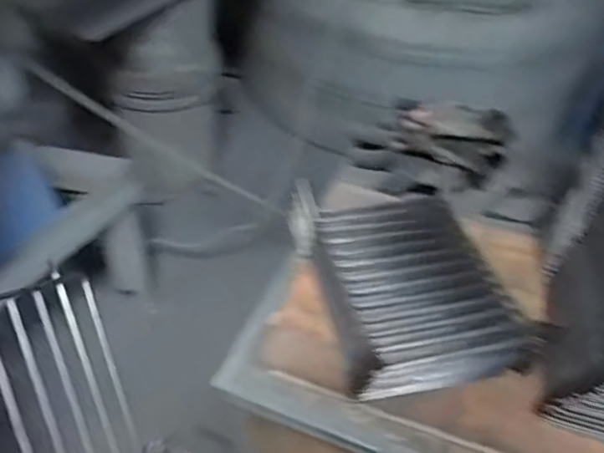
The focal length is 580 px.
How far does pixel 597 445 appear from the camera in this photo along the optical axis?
0.633m

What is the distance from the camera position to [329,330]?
729 millimetres

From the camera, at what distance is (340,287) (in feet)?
2.221

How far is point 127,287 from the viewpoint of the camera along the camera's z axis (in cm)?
129.7

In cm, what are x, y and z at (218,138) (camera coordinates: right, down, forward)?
(-24.8, -26.3, 173.4)

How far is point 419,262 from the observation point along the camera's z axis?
2.353 feet

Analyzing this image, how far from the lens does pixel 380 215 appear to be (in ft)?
2.508

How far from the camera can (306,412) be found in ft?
2.133

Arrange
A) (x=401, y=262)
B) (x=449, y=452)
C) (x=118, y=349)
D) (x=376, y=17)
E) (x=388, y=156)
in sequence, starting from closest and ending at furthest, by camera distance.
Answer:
(x=449, y=452)
(x=401, y=262)
(x=388, y=156)
(x=118, y=349)
(x=376, y=17)

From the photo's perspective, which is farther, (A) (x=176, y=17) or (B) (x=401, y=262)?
(A) (x=176, y=17)

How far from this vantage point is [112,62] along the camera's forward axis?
55.46 inches

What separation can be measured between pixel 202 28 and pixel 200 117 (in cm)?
28.7

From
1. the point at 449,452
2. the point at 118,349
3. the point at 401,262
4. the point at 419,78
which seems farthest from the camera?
the point at 419,78

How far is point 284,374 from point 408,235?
0.775ft

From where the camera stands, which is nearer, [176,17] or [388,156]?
[388,156]

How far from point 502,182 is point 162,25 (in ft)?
2.847

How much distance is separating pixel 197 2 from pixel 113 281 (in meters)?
0.687

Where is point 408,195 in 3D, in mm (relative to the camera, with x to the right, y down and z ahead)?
(172, -51, 939)

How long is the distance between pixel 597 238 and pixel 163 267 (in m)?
0.939

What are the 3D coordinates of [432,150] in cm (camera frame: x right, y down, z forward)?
(20.7, -12.1, 92.2)

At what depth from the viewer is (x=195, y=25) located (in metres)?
1.427

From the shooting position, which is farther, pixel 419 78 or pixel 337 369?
pixel 419 78

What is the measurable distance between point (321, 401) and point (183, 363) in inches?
30.34
